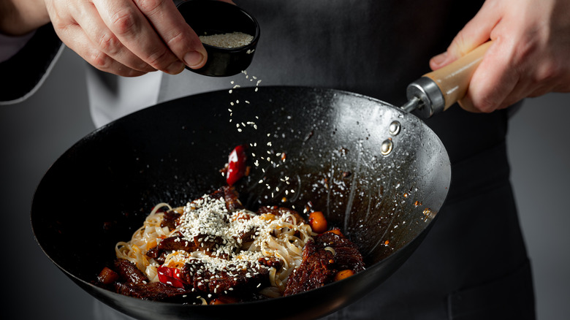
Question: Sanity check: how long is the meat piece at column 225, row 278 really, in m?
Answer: Taking its longest dimension, the meat piece at column 225, row 278 measures about 0.062 metres.

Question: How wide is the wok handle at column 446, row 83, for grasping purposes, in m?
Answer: The estimated width of the wok handle at column 446, row 83 is 0.029 metres.

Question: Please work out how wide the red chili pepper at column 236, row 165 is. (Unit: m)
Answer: The red chili pepper at column 236, row 165 measures 0.016 metres across.

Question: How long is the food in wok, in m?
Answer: The longest measurement of the food in wok is around 0.192 metres.

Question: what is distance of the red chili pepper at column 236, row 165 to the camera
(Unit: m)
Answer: Looking through the camera, the red chili pepper at column 236, row 165 is about 0.644 metres away.

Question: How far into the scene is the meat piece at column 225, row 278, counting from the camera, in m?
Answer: Looking through the camera, the meat piece at column 225, row 278 is about 0.538 metres away.

